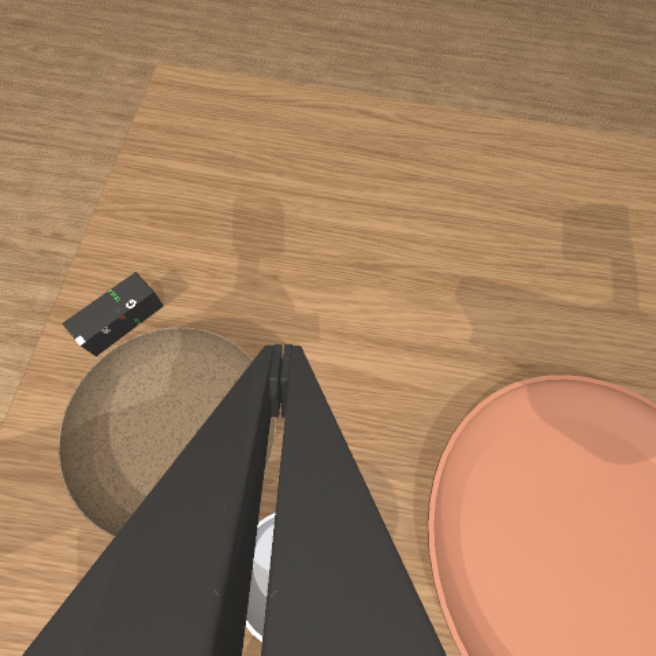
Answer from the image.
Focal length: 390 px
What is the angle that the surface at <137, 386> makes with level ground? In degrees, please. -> About 0°
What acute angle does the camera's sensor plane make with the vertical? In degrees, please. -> About 67°
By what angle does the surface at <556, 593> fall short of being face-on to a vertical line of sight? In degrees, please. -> About 0°
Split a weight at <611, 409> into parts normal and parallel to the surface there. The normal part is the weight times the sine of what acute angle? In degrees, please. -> About 62°
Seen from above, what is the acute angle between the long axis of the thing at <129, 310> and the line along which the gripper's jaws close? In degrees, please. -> About 45°
